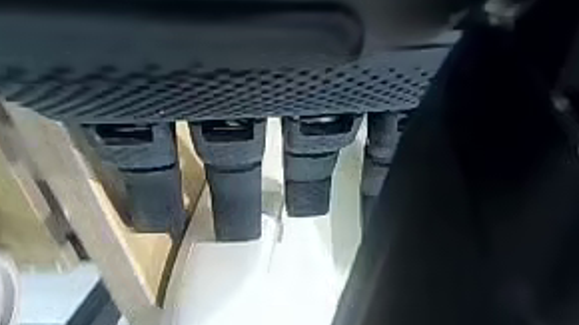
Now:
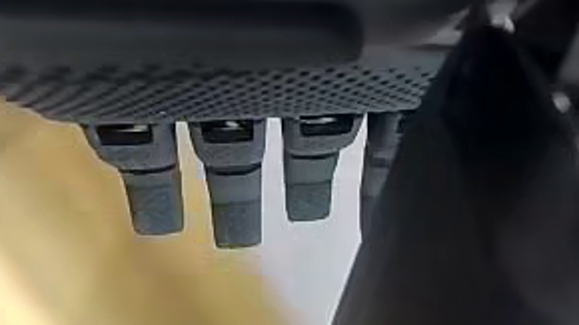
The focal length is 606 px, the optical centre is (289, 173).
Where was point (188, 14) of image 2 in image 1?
on the gripper
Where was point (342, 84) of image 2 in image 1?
on the gripper
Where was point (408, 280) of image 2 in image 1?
on the gripper
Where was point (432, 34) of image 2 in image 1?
on the gripper
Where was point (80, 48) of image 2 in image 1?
on the gripper
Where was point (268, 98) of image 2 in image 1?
on the gripper
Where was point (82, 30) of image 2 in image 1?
on the gripper
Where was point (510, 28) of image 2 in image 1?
on the gripper
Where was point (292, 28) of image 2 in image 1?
on the gripper
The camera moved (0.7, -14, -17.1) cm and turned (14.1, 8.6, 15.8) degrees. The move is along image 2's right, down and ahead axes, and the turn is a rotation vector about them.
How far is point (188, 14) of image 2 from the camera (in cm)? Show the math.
Match in image 1: it moves with the camera, so can't triangulate
Depth ~ 6.2 cm
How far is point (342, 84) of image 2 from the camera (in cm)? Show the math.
Match in image 1: it moves with the camera, so can't triangulate
Depth ~ 8.7 cm
